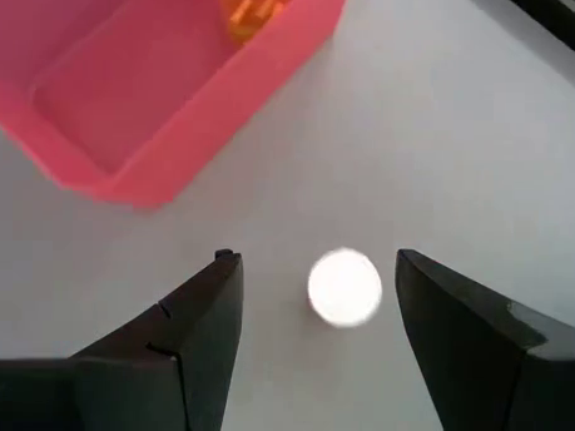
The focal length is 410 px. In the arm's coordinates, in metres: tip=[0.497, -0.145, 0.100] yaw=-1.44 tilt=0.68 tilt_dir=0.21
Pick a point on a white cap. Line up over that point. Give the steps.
White cap: pixel (345, 287)
Going straight down, the gripper lands at: (328, 287)
Offset right in the image: about 0.006 m
Offset up in the image: about 0.000 m
Image right, in the arm's axes = (cos(yaw), sin(yaw)) = (cos(-1.44), sin(-1.44)) = (0.130, -0.991)
Image up, in the arm's axes = (-sin(yaw), cos(yaw)) = (0.991, 0.130)
Move = offset right * image right + offset up * image up = 0.006 * (0.130, -0.991) + 0.000 * (0.991, 0.130) = (0.001, -0.006) m
Goal = tip + move = (0.497, -0.145) + (0.001, -0.006) = (0.498, -0.151) m
Distance to move = sqrt(0.001^2 + (-0.006)^2) = 0.006 m
Lined up before the move (within 0.02 m)? 0.006 < 0.02, so yes
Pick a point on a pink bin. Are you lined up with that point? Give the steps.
Pink bin: pixel (130, 93)
Going straight down, the gripper lands at: (328, 287)
Offset right in the image: about -0.108 m
Offset up in the image: about 0.114 m
Image right, in the arm's axes = (cos(yaw), sin(yaw)) = (cos(-1.44), sin(-1.44)) = (0.130, -0.991)
Image up, in the arm's axes = (-sin(yaw), cos(yaw)) = (0.991, 0.130)
Move = offset right * image right + offset up * image up = -0.108 * (0.130, -0.991) + 0.114 * (0.991, 0.130) = (0.099, 0.122) m
Goal = tip + move = (0.497, -0.145) + (0.099, 0.122) = (0.596, -0.023) m
Distance to move = sqrt(0.099^2 + 0.122^2) = 0.157 m
Lined up (within 0.02 m)? 0.157 >= 0.02, so no
